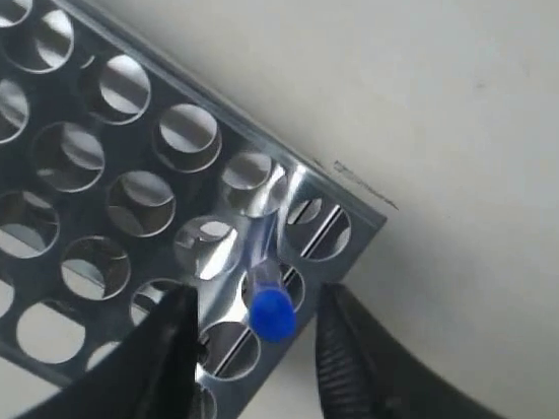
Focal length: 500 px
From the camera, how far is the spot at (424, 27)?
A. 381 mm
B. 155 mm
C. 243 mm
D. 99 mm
C. 243 mm
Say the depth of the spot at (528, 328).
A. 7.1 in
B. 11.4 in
B. 11.4 in
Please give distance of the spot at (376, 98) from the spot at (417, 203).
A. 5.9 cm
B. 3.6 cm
A. 5.9 cm
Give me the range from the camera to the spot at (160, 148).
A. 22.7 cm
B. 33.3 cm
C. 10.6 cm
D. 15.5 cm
D. 15.5 cm
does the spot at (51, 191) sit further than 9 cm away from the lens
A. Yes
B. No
A. Yes
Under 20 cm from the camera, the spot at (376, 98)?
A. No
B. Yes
A. No
